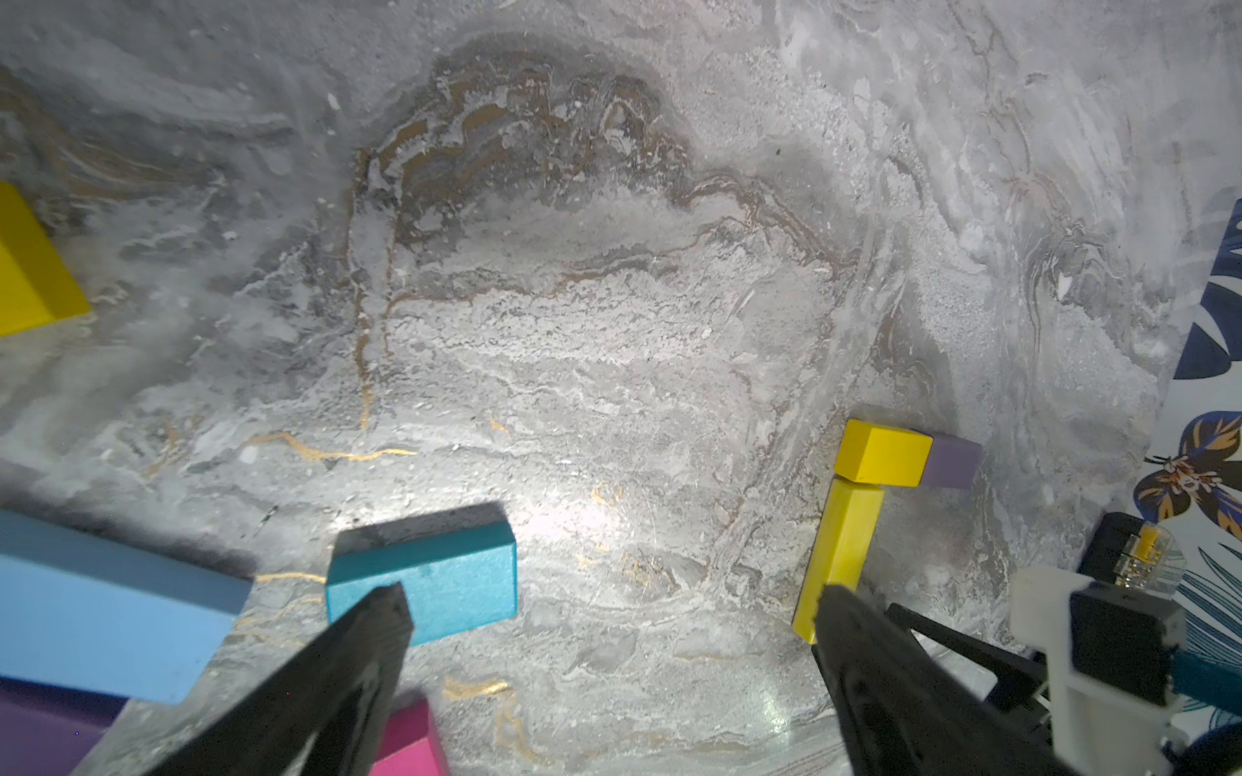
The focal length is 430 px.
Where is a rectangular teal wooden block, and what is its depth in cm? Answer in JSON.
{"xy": [455, 572], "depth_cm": 14.9}
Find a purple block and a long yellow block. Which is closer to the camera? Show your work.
Purple block: pixel (955, 456), depth ~ 27.1 cm
Long yellow block: pixel (882, 456), depth ~ 23.9 cm
Comparison: 23.9 < 27.1
Closer to the camera: long yellow block
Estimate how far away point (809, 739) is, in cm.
29.2
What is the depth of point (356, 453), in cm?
14.2
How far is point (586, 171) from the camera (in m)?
0.156
